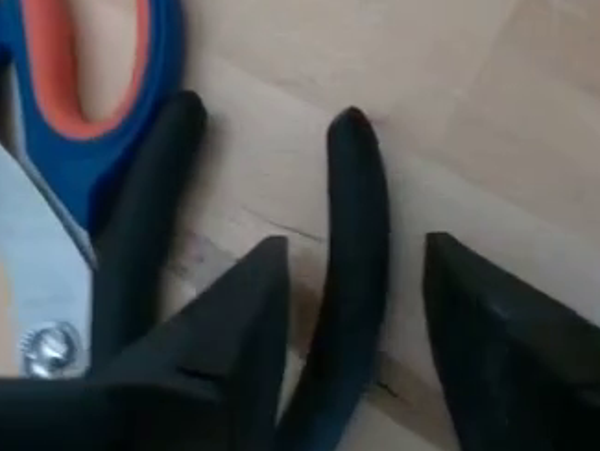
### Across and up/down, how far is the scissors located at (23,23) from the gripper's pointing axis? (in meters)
0.071 m left, 0.037 m up.

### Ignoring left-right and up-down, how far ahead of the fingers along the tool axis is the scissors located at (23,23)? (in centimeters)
3.5 cm.

